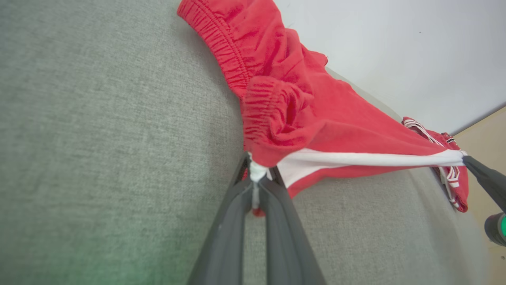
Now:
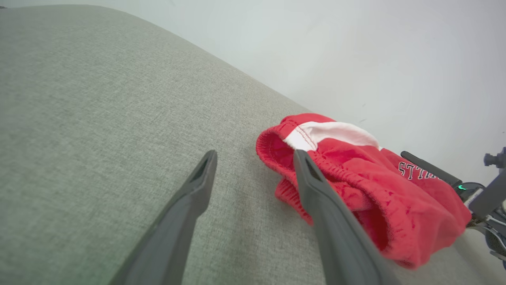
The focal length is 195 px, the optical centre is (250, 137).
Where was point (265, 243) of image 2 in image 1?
[73, 84]
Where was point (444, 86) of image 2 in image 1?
out of view
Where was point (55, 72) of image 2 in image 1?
out of view
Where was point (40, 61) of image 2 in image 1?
out of view
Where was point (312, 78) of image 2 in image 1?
out of view
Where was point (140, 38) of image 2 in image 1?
out of view
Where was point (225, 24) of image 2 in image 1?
out of view
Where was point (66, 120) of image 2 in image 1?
out of view
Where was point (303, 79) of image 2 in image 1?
out of view
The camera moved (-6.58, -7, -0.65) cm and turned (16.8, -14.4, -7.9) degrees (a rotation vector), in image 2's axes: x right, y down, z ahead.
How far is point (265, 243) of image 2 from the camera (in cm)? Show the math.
Same point in image 1: (73, 84)
Lens distortion: too large to triangulate
Depth by eye ≈ 11.8 cm
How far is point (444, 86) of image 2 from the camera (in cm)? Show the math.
Same point in image 1: out of view, so can't triangulate
Depth by eye ≈ 43.5 cm
